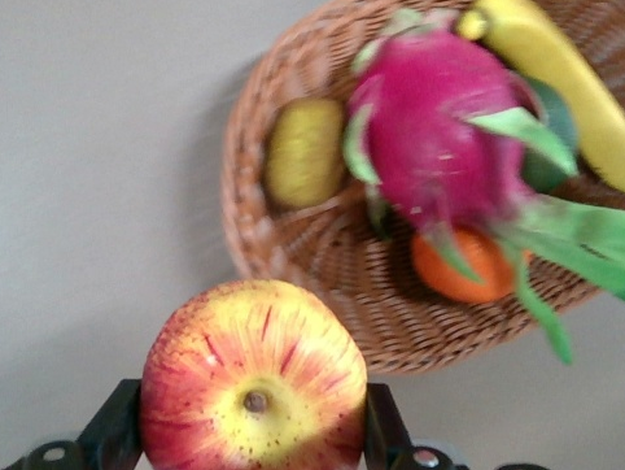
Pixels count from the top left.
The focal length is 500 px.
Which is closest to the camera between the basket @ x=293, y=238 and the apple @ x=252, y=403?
It's the apple.
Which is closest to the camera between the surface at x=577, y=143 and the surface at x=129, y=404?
It's the surface at x=129, y=404.
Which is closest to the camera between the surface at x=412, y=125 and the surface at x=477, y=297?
It's the surface at x=412, y=125.
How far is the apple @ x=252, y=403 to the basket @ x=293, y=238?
I'd say 20.4 cm.
